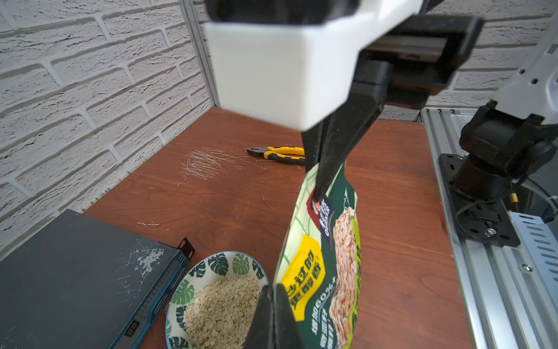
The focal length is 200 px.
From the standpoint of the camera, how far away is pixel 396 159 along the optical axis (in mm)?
452

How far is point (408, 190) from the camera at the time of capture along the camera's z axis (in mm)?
385

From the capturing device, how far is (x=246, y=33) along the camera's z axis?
0.052 m

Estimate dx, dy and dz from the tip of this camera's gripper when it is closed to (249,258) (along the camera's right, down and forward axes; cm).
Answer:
(-3.5, 5.0, 17.4)

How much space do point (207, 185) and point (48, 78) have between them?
362 millimetres

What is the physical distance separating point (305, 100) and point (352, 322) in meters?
0.193

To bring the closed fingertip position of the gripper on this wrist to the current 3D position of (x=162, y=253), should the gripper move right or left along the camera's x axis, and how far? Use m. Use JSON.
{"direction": "left", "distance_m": 0.170}

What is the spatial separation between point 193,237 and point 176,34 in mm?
604

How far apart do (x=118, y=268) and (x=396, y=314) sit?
389 millimetres

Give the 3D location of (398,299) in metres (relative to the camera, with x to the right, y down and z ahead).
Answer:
(0.165, 0.149, 0.261)

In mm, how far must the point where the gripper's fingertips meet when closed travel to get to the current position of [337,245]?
77

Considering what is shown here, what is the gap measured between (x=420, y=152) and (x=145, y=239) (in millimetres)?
588

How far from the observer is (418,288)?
0.878 ft

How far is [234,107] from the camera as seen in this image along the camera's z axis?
6.9 centimetres

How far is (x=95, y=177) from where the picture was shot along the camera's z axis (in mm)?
481

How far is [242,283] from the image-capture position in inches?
10.87

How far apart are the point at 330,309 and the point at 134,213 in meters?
0.447

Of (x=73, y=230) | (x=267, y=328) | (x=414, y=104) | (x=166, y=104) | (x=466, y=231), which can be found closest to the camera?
(x=267, y=328)

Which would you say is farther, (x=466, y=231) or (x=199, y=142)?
(x=199, y=142)

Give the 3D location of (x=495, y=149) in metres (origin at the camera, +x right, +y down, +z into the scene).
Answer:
(0.316, -0.042, 0.280)

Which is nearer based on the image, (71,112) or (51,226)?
(51,226)

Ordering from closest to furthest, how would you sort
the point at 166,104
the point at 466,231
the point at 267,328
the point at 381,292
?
the point at 267,328, the point at 381,292, the point at 466,231, the point at 166,104

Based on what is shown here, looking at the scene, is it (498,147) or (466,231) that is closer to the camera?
(498,147)

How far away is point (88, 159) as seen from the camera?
463 mm

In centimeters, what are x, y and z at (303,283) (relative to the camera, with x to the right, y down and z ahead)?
(1.6, 5.5, 11.2)

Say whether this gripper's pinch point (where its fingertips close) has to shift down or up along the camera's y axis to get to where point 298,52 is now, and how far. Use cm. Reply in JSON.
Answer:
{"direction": "up", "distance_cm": 7.9}

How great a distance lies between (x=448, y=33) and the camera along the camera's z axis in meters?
0.091
